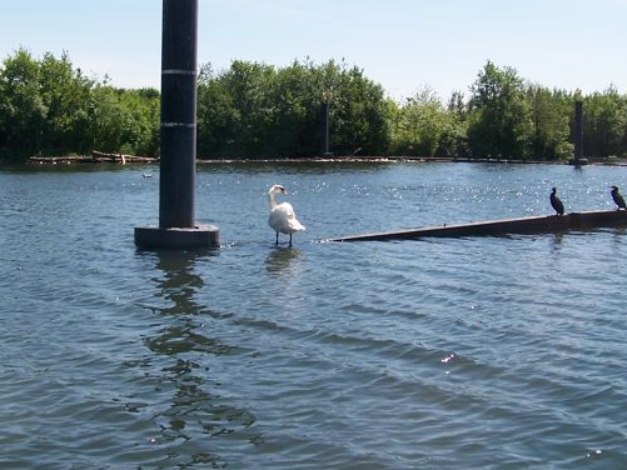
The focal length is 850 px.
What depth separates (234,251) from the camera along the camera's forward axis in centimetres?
1907

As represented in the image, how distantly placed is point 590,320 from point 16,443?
326 inches

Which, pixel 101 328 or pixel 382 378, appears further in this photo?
pixel 101 328

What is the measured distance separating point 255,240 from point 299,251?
94.6 inches

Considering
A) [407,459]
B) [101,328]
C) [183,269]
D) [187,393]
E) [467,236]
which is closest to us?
[407,459]

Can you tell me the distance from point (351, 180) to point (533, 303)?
3821cm

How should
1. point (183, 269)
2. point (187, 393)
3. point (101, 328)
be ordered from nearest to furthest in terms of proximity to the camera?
point (187, 393) → point (101, 328) → point (183, 269)

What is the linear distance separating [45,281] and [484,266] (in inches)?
328

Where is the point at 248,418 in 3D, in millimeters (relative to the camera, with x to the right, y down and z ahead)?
(-613, 1720, 8023)

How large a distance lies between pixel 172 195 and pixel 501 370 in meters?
10.6

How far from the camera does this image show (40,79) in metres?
75.2

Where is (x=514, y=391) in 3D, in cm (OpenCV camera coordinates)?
(205, 161, 899)

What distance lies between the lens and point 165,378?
9.18 metres

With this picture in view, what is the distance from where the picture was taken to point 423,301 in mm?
13413

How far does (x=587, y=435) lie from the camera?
7.82 metres

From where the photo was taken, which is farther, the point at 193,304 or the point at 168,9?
the point at 168,9

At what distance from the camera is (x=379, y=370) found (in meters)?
9.65

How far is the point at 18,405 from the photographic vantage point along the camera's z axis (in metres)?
8.11

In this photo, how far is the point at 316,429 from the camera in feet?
25.4

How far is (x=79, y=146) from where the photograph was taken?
77206mm

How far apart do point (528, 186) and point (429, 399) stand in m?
45.0

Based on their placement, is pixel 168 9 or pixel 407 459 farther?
pixel 168 9

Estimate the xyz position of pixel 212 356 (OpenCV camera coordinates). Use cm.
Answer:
(-120, 145, 1010)
